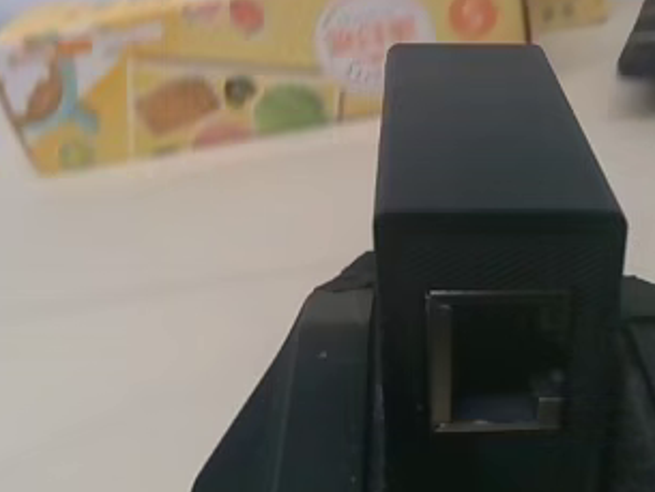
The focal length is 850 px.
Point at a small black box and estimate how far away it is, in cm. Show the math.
Pixel: (499, 224)
Edges: (381, 369), (615, 369)
Size in pixels = 615 - 381 = 234 px
Physical size ≈ 2.0 cm
Distance = focal length * physical size / size in pixels = 850 * 2.0 / 234 = 7.3 cm
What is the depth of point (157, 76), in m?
0.329
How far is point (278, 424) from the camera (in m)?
0.065
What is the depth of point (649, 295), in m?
0.082
